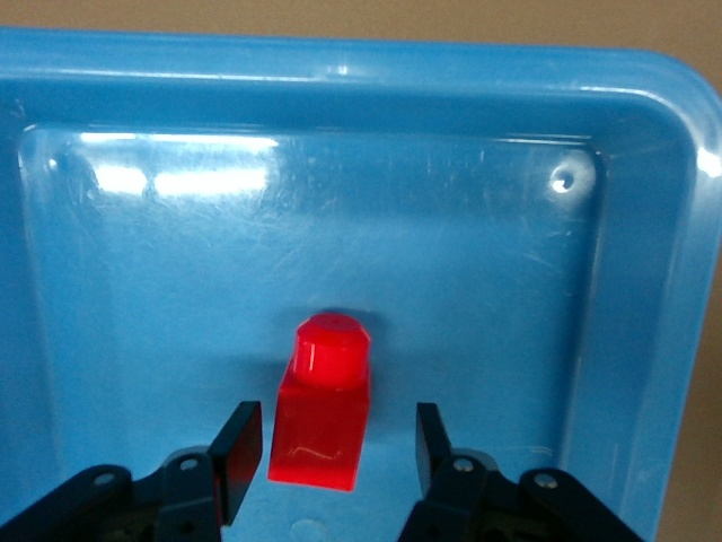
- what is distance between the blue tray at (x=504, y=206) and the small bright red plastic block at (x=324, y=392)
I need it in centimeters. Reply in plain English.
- Roughly 9.4 cm in a straight line.
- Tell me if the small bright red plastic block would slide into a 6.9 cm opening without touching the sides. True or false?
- true
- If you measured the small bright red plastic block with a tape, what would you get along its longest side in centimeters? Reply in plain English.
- close to 6.0 cm
